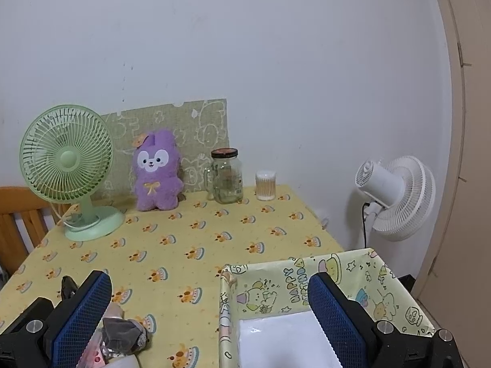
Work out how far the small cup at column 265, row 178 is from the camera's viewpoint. about 65.2 centimeters
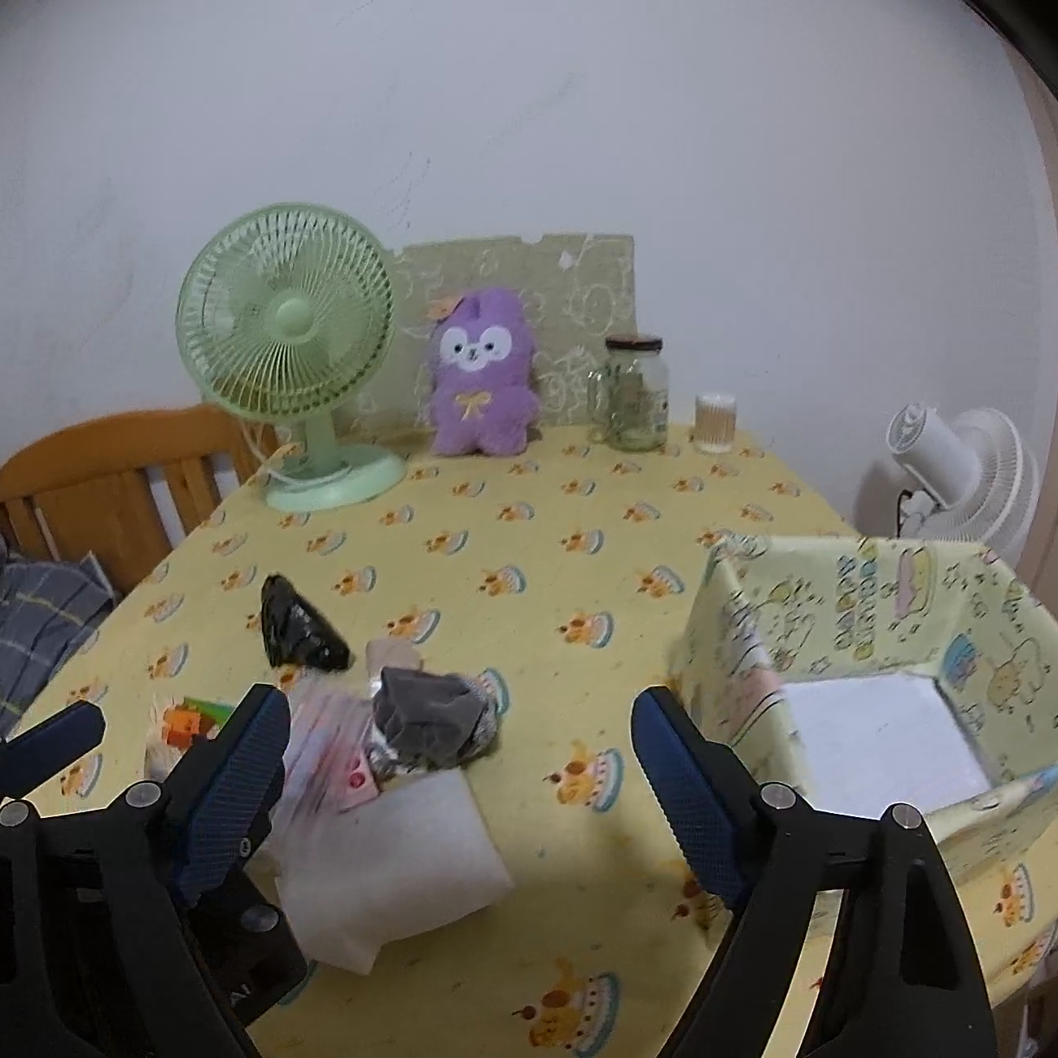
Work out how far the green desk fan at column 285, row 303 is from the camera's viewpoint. about 38.2 centimeters
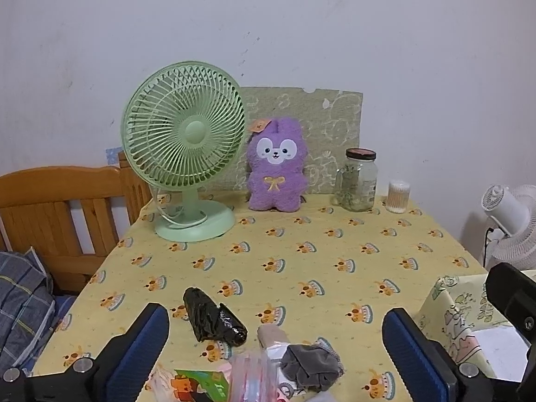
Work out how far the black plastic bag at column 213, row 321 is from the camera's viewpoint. about 29.0 centimeters
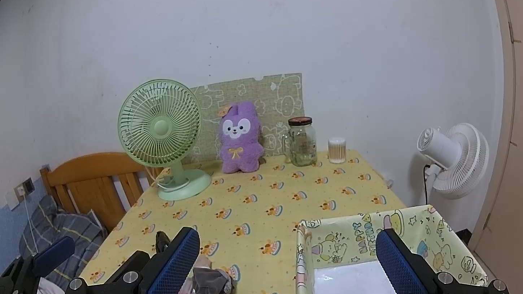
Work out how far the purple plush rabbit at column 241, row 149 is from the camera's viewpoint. about 65.7 centimeters
